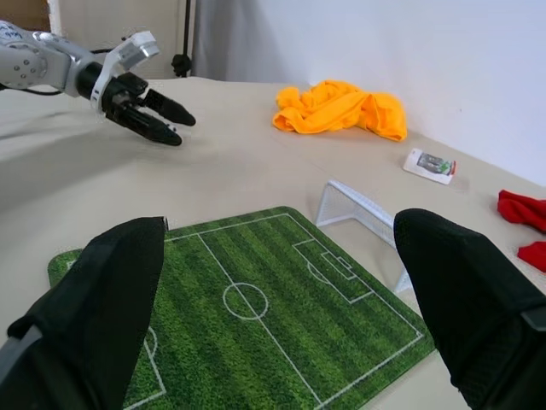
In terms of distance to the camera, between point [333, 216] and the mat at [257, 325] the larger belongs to point [333, 216].
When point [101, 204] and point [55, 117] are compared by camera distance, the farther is point [55, 117].
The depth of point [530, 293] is 61 millimetres.
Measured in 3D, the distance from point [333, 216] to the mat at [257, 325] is 184 millimetres.
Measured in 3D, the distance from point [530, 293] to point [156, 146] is 456 millimetres.
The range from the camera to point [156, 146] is 461 millimetres.
